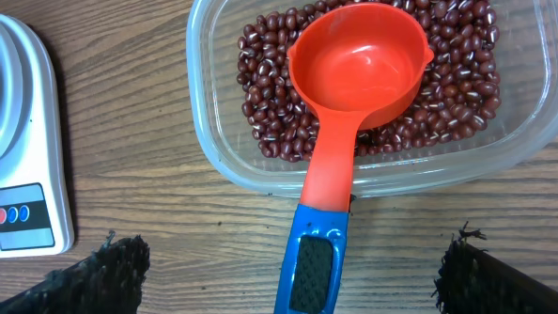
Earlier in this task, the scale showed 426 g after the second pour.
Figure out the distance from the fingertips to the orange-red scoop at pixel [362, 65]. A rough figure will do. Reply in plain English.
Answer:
I'd put it at 113 millimetres.
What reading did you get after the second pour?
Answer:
The scale showed 426 g after the second pour.
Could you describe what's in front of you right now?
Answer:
A clear container of dark reddish-brown beans sits on a wooden surface, with a red scoop with a blue handle lying across its rim. On the left is part of a white device with a small display and buttons, which looks like a scale. Dark gripper fingers show at the lower left and lower right.
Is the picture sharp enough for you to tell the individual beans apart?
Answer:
Yes, the individual beans can be made out clearly.
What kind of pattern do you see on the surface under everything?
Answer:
It has a brown wood-grain pattern with darker streaks.
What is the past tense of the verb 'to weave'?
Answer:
The past tense of 'to weave' is usually 'wove'.
